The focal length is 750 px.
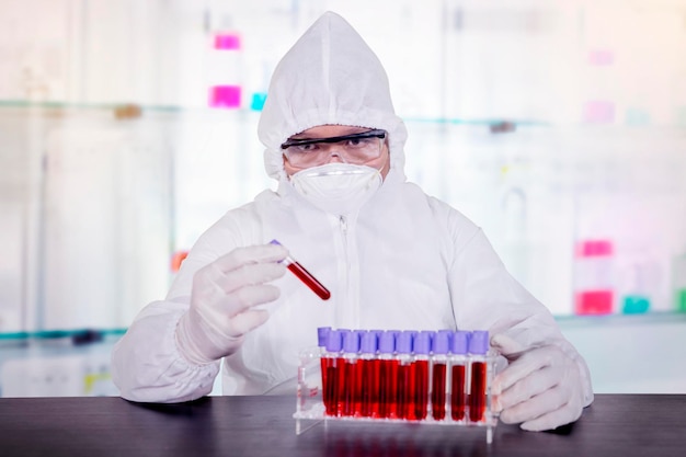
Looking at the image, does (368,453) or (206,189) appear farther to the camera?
(206,189)

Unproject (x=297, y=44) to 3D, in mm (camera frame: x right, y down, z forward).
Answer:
(-96, -388, 1580)

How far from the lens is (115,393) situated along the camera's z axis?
2.30m

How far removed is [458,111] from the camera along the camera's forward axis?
2.42 m

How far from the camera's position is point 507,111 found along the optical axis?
8.00ft

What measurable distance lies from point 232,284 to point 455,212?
658 millimetres

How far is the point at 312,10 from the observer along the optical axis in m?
2.40

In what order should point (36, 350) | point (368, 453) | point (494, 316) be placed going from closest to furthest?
point (368, 453), point (494, 316), point (36, 350)

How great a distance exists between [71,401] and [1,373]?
3.95 ft

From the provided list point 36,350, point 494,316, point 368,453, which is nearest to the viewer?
point 368,453

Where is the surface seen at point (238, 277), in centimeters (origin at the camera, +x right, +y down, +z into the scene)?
(-16, 7, 112)

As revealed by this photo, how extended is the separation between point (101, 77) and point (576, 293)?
1.64 metres

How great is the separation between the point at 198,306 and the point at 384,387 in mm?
329

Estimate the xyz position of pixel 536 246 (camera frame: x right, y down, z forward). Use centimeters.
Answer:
(62, 6, 241)

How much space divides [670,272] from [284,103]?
1592 mm

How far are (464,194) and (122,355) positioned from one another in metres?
1.41

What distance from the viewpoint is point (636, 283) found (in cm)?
245

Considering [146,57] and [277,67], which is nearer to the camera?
[277,67]

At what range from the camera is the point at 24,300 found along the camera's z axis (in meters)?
2.25

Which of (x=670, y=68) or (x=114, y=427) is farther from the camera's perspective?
(x=670, y=68)

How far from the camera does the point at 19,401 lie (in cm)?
120

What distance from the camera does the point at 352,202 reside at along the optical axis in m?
1.45

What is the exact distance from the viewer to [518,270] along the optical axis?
2404 millimetres
